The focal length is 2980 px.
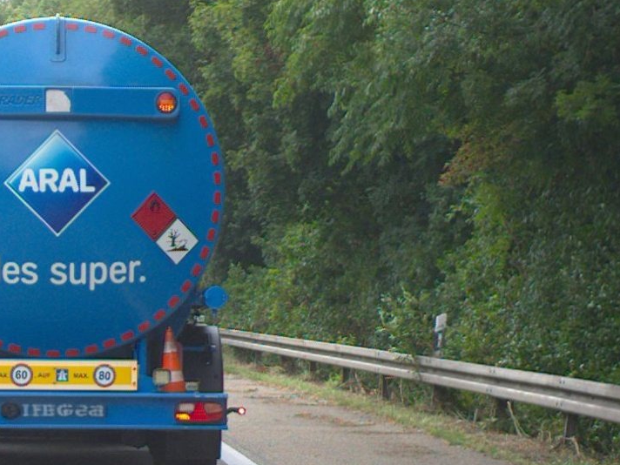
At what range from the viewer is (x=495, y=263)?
45297 mm

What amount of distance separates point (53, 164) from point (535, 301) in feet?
78.1

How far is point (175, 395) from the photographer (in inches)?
781

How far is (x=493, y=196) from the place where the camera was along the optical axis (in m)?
48.8

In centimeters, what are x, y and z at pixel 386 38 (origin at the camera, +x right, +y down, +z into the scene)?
(93, -235, 3674)

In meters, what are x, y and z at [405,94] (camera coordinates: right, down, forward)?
(1.13, -1.63, 35.71)

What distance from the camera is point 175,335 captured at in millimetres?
20240

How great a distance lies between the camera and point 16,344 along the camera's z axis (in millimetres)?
20071

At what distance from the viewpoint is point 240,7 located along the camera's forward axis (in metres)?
58.4

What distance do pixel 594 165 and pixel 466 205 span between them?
10372 mm

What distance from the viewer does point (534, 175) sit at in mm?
44303

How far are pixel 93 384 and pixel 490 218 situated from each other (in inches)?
1258

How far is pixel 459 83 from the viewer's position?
3514 centimetres

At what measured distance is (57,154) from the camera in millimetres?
19871

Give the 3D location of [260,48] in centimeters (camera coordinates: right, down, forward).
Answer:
(-95, -351, 5753)
